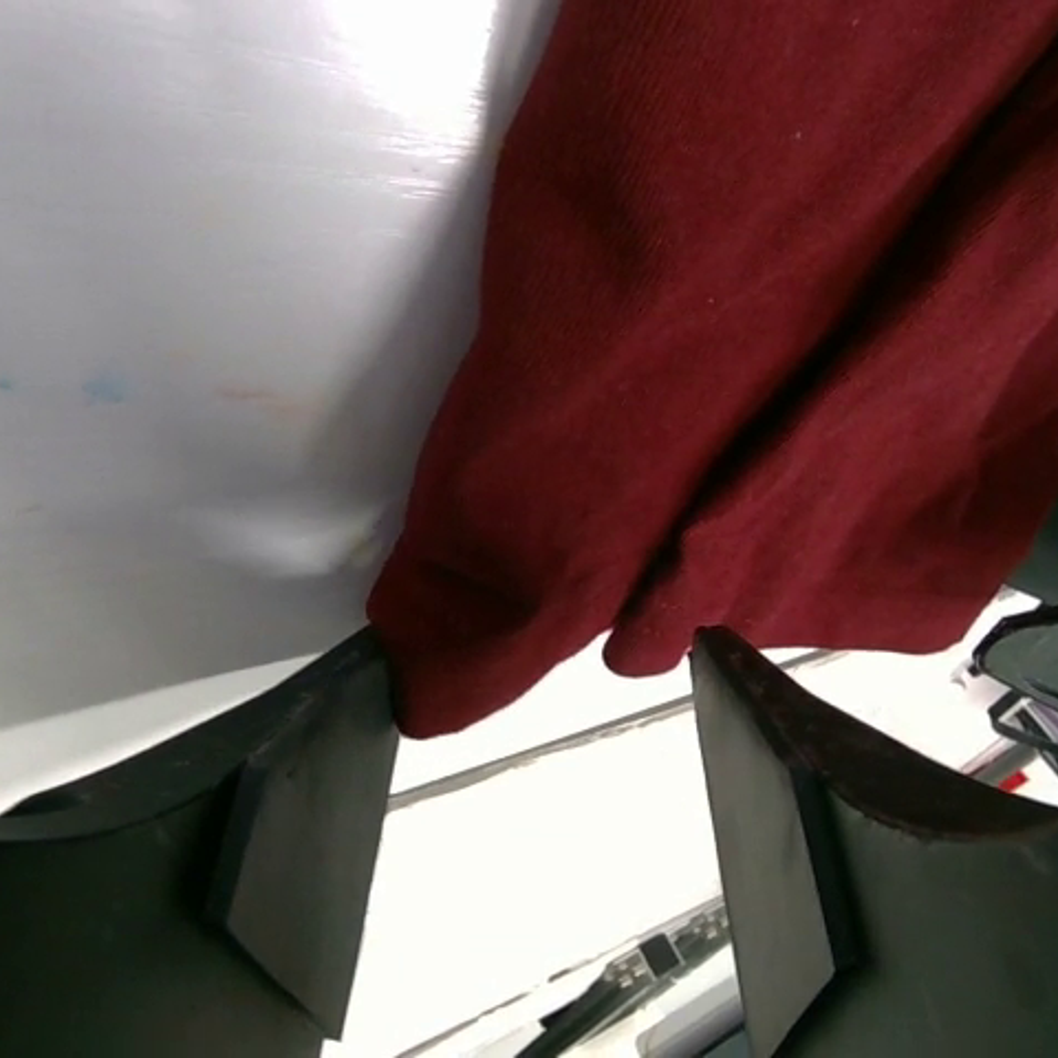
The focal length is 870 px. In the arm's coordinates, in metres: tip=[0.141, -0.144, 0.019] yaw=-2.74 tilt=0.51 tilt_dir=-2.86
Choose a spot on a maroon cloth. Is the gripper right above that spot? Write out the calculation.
Maroon cloth: pixel (827, 254)
Going straight down, the gripper lands at: (540, 623)
Error right in the image ≈ 0.049 m
Error up in the image ≈ 0.055 m
Image right, in the arm's axes = (cos(yaw), sin(yaw)) = (cos(-2.74), sin(-2.74)) = (-0.920, -0.391)
Image up, in the arm's axes = (-sin(yaw), cos(yaw)) = (0.391, -0.920)
Move = error right × image right + error up × image up = 0.049 × (-0.920, -0.391) + 0.055 × (0.391, -0.920) = (-0.024, -0.070) m
Goal = tip + move = (0.141, -0.144) + (-0.024, -0.070) = (0.117, -0.214) m
Length of the move = √((-0.024)² + (-0.070)²) = 0.074 m
Lined up (within 0.02 m)? 0.074 ≥ 0.02, so no
